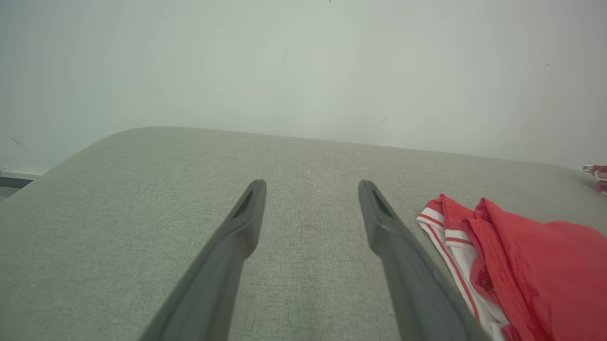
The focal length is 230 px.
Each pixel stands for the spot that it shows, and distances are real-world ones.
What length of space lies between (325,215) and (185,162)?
0.210 metres

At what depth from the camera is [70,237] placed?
0.203 metres

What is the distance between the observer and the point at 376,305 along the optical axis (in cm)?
17.8

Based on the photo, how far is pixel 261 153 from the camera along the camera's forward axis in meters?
0.358

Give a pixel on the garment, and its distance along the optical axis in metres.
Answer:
[530,264], 0.188 metres

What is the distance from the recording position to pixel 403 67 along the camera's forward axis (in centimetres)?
54.2

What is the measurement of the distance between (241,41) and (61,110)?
516mm

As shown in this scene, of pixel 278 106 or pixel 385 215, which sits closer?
pixel 385 215

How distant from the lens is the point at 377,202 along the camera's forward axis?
9.0 cm

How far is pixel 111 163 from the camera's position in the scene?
309 mm

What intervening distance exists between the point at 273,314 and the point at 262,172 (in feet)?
0.602

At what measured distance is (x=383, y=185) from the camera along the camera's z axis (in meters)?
0.308

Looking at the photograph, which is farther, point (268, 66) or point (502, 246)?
point (268, 66)

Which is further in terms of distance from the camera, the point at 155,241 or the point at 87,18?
the point at 87,18

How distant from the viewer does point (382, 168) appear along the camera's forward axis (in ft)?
1.153

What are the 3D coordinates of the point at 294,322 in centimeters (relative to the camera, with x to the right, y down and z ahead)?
(-0.7, 10.5, 16.5)

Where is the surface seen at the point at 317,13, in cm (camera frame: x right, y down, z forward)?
(2.9, -36.1, 48.3)

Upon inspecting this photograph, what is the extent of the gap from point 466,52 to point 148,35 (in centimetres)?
73.6
